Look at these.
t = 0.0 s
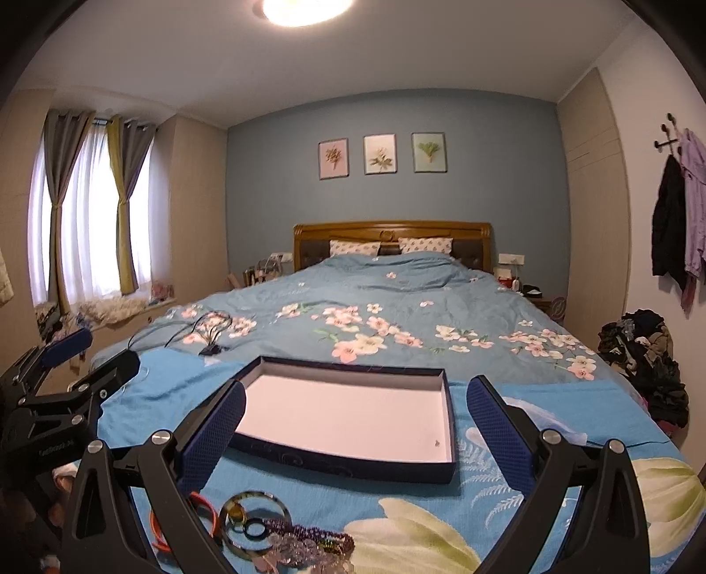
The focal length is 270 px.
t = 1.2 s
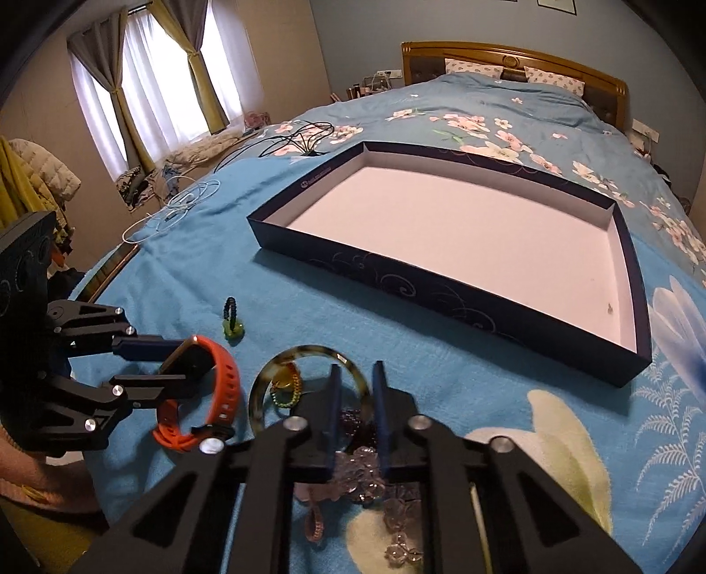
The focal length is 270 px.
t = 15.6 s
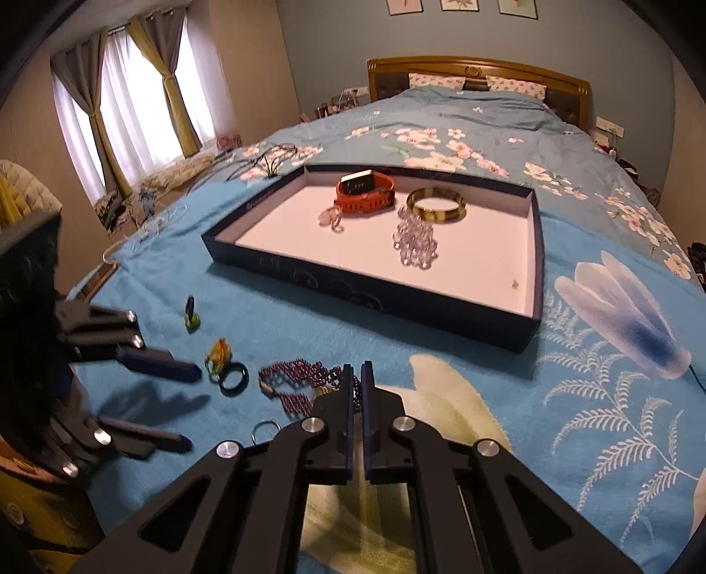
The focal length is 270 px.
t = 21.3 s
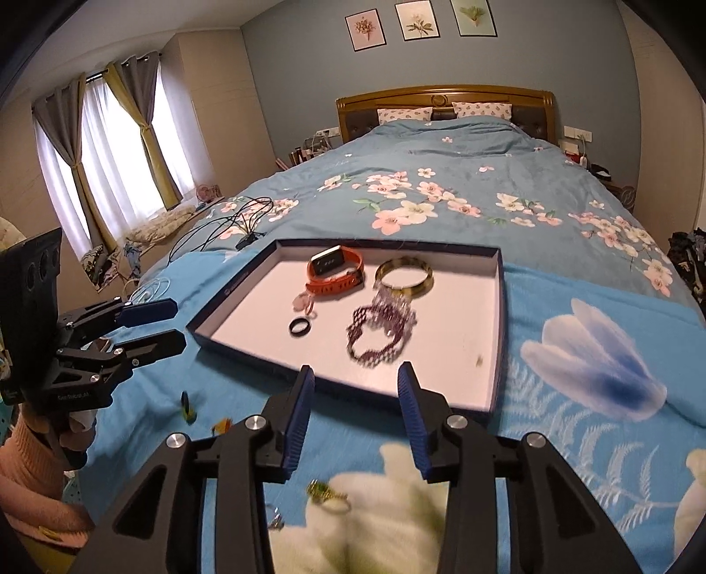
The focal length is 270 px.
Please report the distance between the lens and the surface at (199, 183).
2.22 m
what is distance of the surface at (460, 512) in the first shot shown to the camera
0.17 m
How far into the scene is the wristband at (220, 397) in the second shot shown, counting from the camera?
0.11 m
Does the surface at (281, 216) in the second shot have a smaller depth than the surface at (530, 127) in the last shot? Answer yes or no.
yes
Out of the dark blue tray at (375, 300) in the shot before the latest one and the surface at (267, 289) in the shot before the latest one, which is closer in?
the dark blue tray at (375, 300) in the shot before the latest one
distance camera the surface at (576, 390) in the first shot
0.31 m
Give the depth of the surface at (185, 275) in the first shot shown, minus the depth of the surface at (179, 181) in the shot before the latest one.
0.66 m
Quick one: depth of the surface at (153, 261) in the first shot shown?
2.19 m
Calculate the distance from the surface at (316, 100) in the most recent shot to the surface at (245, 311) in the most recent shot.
2.60 m
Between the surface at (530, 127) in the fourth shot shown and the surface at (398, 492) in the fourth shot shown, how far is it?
2.20 m
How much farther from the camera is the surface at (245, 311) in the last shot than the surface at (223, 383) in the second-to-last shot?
0.15 m
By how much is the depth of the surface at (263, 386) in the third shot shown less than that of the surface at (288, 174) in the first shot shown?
2.32 m
